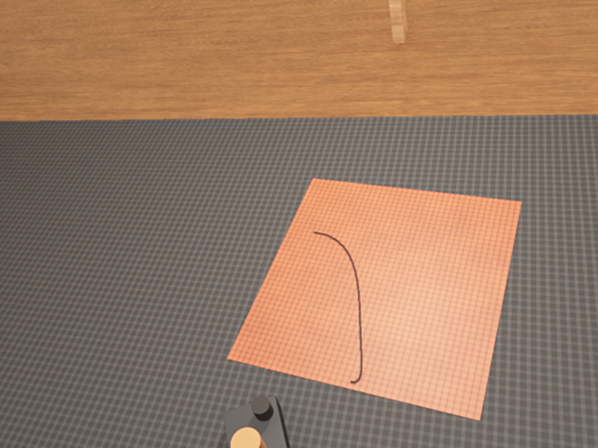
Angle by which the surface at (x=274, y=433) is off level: 0 degrees
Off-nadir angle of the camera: 44 degrees
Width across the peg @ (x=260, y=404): 0.025m
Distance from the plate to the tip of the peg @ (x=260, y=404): 0.022m
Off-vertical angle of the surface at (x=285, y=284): 90 degrees
